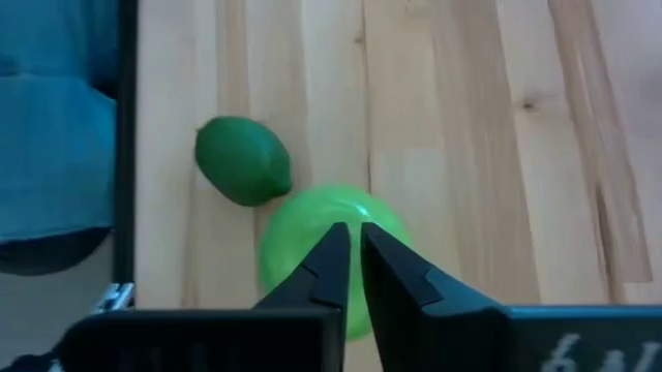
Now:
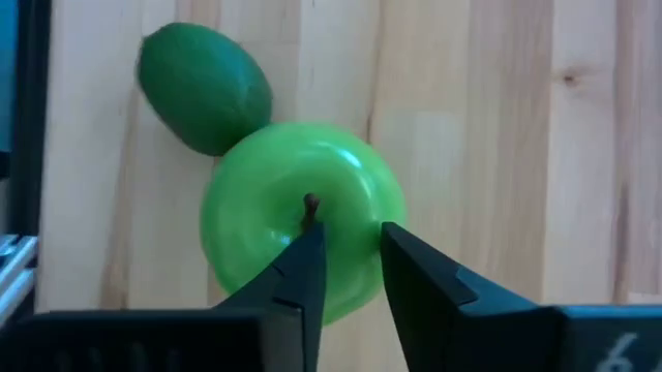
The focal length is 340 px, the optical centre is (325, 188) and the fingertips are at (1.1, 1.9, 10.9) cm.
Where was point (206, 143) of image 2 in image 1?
[245, 197]
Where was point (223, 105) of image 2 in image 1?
[255, 170]
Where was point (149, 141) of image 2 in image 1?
[205, 201]
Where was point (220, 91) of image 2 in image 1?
[252, 160]
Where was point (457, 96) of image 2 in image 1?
[436, 134]
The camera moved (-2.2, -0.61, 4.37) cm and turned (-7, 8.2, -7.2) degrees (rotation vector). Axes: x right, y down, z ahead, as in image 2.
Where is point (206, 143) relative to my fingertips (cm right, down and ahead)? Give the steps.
Match in image 1: (245, 197)
Lens distortion: small, but the point shifts too little to triangulate reliably
Depth ≈ 14.5 cm
Right of the camera = (x - centre x) * depth / focal length = (206 - 325) * 14.5 / 340 = -5.1 cm
Down from the camera = (y - centre y) * depth / focal length = (143 - 188) * 14.5 / 340 = -1.9 cm
Offset = (right, down, depth) - fingertips = (-5.1, -1.9, 14.5) - (1.1, 1.9, 10.9) = (-6.2, -3.8, 3.6) cm
Between the fingers? no
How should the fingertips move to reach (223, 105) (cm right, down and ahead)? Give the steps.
Match in image 1: (255, 170)
Lens distortion: small
Without the rotation = (255, 170) rotated by (7, -8.2, 7.2) degrees = (207, 114)
Parallax in x = 207 - 223 = -16 px
Pixels from centre = 207 - 325 = -118 px
Depth = (focal length * move right - pixels from centre * move ahead) / parallax = (340 * (-2.2) - (-118) * 4.37) / (-16) = (-748 - (-515.66)) / (-16) = -232.34 / (-16) = 14.5 cm
Right of the camera = (x - centre x) * depth / focal length = (223 - 325) * 14.5 / 340 = -4.3 cm
Down from the camera = (y - centre y) * depth / focal length = (105 - 188) * 14.5 / 340 = -3.5 cm
Offset = (right, down, depth) - fingertips = (-4.3, -3.5, 14.5) - (1.1, 1.9, 10.9) = (-5.4, -5.4, 3.6) cm
Between the fingers? no
